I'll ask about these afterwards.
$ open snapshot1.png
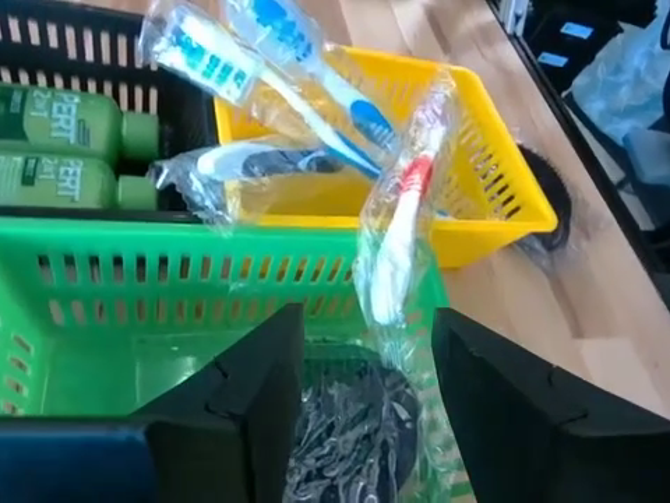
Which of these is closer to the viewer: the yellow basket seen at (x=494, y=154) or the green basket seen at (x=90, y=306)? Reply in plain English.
It's the green basket.
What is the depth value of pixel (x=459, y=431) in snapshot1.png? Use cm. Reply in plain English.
9.1 centimetres or so.
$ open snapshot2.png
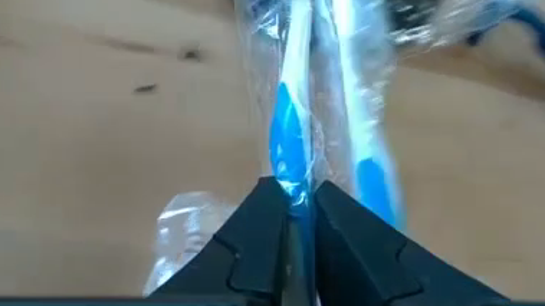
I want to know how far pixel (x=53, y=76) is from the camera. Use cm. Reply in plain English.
Looks like 15.2 centimetres.
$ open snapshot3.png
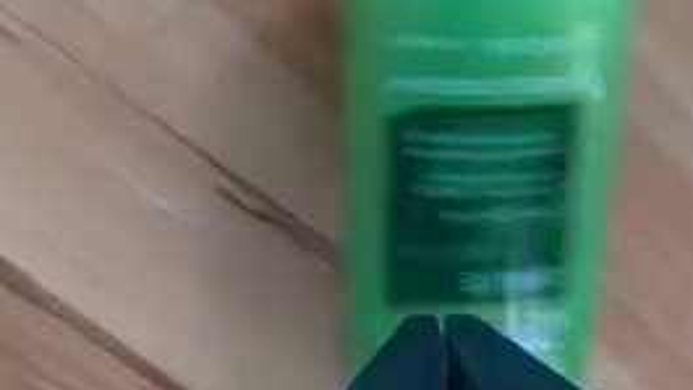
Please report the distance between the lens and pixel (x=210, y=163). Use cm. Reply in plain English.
Depth: 13.7 centimetres.
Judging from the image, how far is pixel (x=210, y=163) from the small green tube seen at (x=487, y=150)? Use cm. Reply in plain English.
Just about 4.6 centimetres.
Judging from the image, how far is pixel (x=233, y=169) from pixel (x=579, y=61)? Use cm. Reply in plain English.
Looks like 5.7 centimetres.
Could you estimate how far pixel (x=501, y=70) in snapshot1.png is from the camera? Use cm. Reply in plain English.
About 41.2 centimetres from the camera.
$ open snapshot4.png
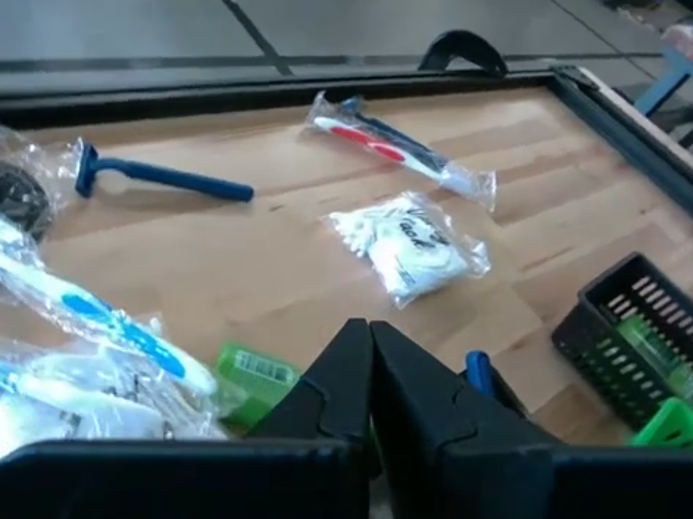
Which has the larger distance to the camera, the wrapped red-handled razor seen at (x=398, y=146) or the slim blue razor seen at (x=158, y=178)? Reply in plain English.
The wrapped red-handled razor, I'd say.
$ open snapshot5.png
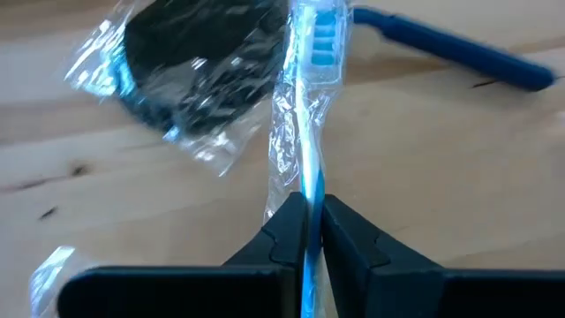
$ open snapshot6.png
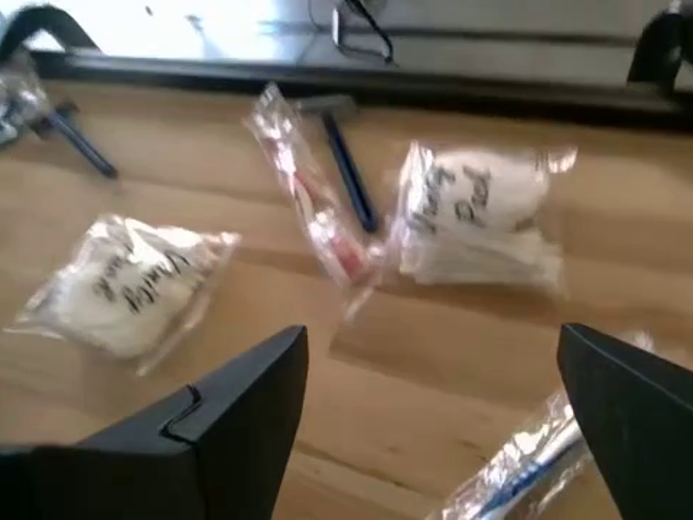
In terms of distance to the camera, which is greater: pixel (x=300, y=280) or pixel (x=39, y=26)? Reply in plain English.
I think pixel (x=39, y=26).
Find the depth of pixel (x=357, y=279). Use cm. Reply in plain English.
It's 26.1 centimetres away.
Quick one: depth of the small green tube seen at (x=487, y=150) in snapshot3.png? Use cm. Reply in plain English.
11.7 centimetres.
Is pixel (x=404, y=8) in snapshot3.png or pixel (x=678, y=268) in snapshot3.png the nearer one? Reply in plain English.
Pixel (x=404, y=8) in snapshot3.png is closer.
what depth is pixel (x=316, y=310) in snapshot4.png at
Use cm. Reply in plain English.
30.3 centimetres.
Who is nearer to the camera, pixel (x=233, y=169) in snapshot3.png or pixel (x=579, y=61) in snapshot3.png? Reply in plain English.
Pretty sure it's pixel (x=579, y=61) in snapshot3.png.
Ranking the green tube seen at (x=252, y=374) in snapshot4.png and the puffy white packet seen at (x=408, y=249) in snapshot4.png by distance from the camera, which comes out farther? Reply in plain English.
The more distant is the puffy white packet.
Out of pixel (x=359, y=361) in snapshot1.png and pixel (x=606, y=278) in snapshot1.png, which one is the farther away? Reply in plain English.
The farther one is pixel (x=606, y=278) in snapshot1.png.
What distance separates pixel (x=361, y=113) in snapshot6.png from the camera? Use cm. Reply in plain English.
33.2 centimetres, roughly.
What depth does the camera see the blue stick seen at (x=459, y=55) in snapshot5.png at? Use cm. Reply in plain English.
It's 13.5 centimetres away.
